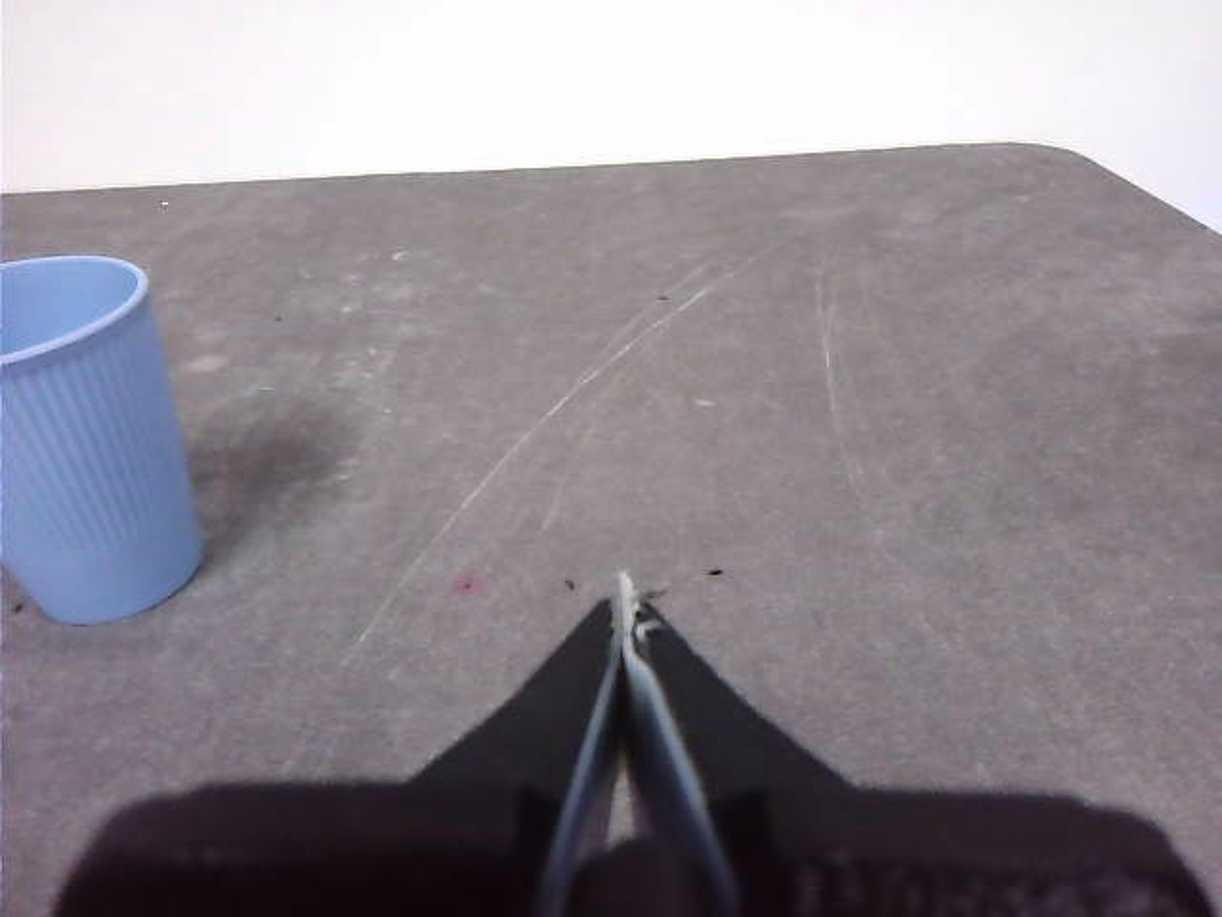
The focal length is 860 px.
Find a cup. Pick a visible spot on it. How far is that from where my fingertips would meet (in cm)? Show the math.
Where the fingertips would meet: pixel (625, 621), depth: about 13.4 cm
Cup: pixel (100, 530), depth: about 27.3 cm
Forward = object depth - fingertip depth = 27.3 - 13.4 = 13.9 cm
Right of the fingertips: about -16.6 cm
Down from the fingertips: about -0.2 cm
Straight-line distance = sqrt(forward^2 + right^2 + down^2) = sqrt(13.9^2 + (-16.6)^2 + (-0.2)^2) = 21.7 cm
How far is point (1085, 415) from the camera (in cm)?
38.2
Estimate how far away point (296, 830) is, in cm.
5.3
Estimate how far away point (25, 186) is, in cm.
70.4
